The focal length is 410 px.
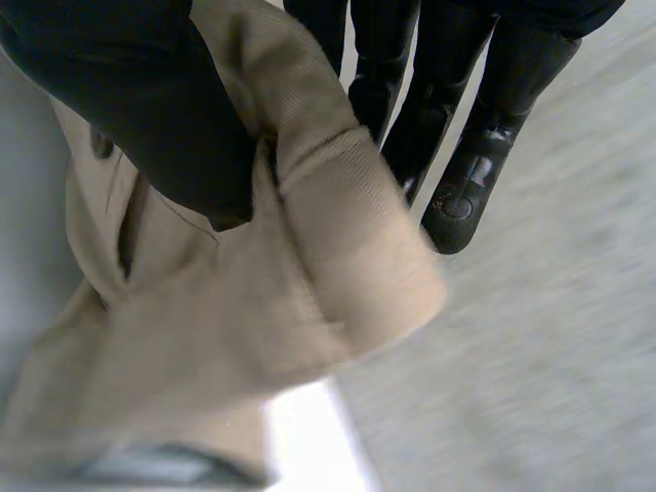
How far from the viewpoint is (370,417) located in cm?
51.6

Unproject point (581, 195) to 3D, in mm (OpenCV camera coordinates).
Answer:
(331, -61, 515)

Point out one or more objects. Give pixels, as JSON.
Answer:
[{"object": "cloth", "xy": [256, 309]}]

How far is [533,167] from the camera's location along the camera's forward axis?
0.537 m

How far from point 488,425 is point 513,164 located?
1.106ft

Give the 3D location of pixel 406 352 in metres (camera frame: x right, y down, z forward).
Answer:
(0.106, 0.142, 0.524)

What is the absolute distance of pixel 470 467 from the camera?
1.562 ft

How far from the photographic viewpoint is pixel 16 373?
0.761 ft

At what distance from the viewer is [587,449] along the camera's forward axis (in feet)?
1.484

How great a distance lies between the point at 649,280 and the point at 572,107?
0.799 ft

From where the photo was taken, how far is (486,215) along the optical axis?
1.767 ft

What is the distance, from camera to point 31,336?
252 millimetres

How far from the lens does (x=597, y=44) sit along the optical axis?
552 millimetres

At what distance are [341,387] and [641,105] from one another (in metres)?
0.538

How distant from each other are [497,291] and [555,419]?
159mm
